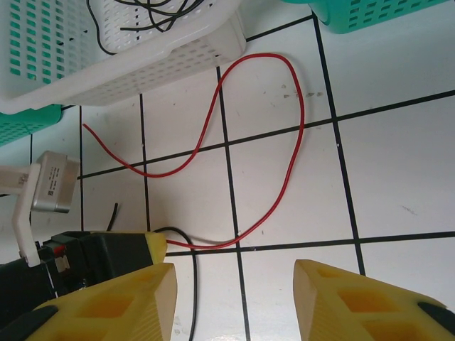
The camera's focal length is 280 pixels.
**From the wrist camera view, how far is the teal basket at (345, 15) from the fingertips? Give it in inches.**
Around 8.0 inches to the teal basket at (345, 15).

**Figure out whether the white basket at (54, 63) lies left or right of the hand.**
Left.

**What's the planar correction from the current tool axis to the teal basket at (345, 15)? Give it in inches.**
To center the teal basket at (345, 15) on the tool axis, the gripper moves 3.3 inches to the right and 3.3 inches up.

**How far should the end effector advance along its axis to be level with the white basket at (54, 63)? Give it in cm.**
26.2 centimeters.

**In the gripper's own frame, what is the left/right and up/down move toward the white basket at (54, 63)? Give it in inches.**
You'd move 7.7 inches to the left and 1.7 inches up.

